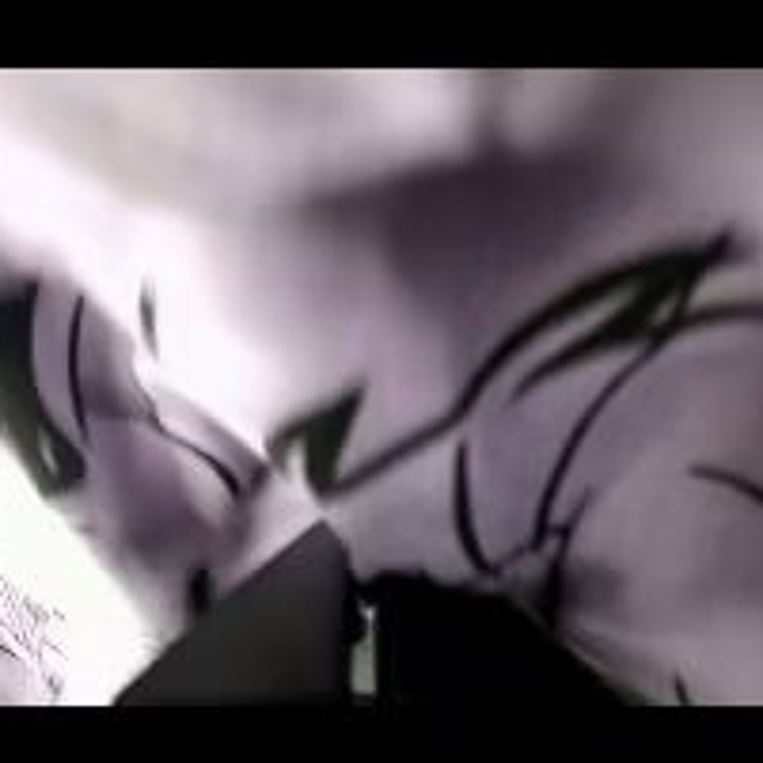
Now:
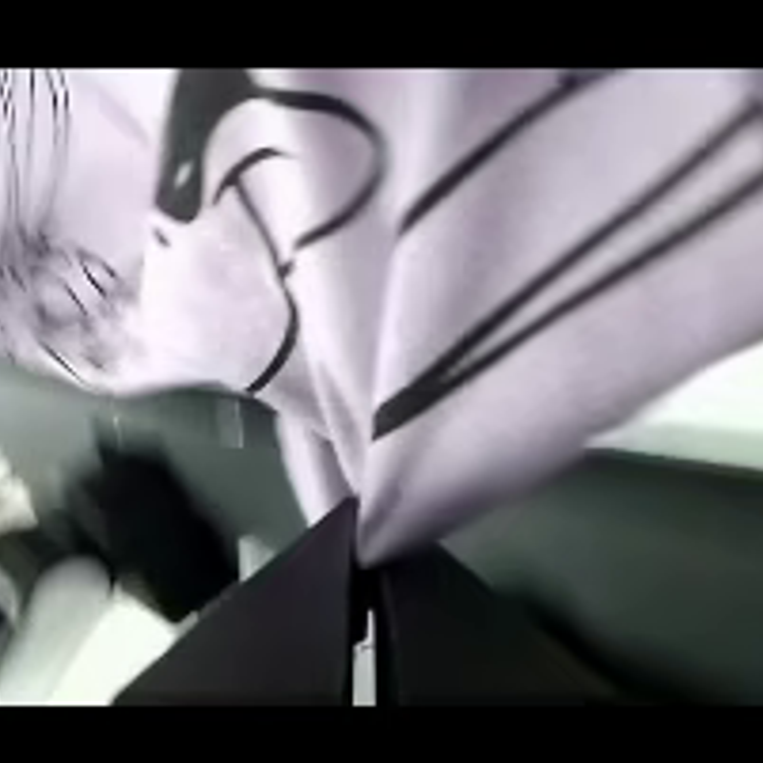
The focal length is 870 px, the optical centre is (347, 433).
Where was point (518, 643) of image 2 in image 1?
on the gripper
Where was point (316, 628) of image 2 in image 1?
on the gripper
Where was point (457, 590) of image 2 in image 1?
on the gripper
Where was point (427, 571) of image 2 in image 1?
on the gripper
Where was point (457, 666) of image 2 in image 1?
on the gripper
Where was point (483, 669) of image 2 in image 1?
on the gripper
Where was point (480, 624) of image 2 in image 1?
on the gripper
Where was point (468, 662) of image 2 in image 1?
on the gripper
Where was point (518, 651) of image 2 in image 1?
on the gripper
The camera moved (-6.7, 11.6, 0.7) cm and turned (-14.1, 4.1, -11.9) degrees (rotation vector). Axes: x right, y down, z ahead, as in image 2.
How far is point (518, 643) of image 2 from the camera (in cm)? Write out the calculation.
In image 1: it moves with the camera, so can't triangulate
Depth by eye ≈ 10.9 cm
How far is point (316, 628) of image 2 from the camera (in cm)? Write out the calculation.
In image 1: it moves with the camera, so can't triangulate
Depth by eye ≈ 11.1 cm
